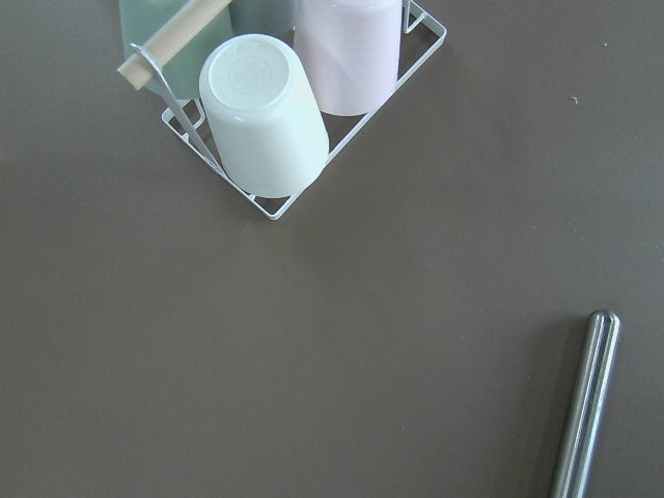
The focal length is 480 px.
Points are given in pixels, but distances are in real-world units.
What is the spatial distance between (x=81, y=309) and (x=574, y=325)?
411mm

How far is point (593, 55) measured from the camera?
440mm

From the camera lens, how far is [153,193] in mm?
418

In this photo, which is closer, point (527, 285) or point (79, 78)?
point (527, 285)

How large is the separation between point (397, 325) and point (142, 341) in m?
0.211

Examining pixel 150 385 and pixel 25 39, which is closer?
pixel 150 385

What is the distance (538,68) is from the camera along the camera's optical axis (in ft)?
1.436

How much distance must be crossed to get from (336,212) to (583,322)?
0.226 meters

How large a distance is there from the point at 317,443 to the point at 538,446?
177mm

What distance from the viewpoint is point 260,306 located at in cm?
40.3

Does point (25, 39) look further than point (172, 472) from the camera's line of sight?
Yes

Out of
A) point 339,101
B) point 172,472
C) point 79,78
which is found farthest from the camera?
point 79,78

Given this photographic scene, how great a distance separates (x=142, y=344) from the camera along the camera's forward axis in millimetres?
398

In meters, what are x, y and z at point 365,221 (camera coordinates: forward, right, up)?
(0.415, 0.029, 0.026)

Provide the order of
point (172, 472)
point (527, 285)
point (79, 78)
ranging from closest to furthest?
1. point (172, 472)
2. point (527, 285)
3. point (79, 78)

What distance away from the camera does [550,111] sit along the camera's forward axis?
16.98 inches

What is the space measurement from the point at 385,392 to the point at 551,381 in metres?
0.136

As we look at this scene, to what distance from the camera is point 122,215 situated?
1.362 ft

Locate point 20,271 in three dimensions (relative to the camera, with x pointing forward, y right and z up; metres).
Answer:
(0.407, -0.264, -0.016)

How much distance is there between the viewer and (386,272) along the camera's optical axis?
1.338 ft

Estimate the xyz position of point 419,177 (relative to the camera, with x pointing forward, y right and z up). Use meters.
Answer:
(0.421, 0.076, 0.065)

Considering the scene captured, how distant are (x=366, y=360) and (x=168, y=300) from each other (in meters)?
0.172

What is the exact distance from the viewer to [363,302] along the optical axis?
0.404 m
